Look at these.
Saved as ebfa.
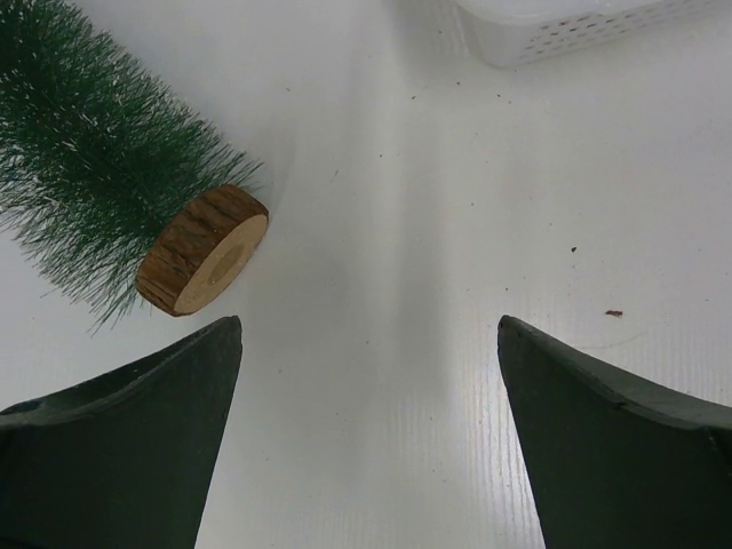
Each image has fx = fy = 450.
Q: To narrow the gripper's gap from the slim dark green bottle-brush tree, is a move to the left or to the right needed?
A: left
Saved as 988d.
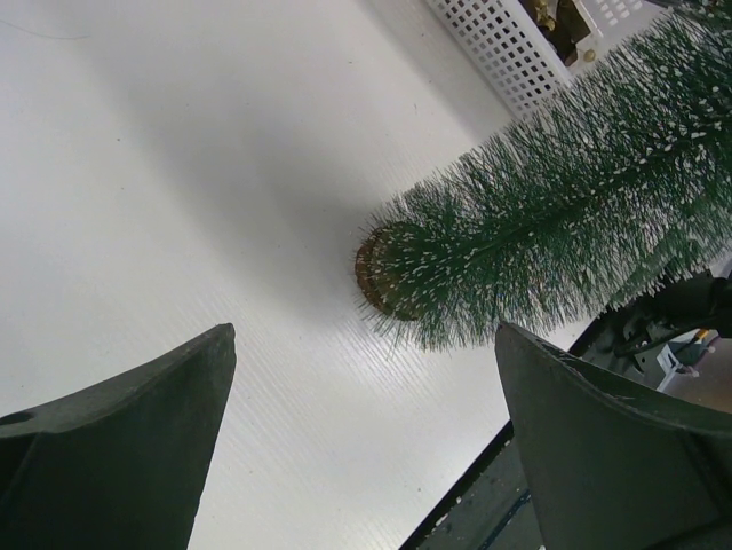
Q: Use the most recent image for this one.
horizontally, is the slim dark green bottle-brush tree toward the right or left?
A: right
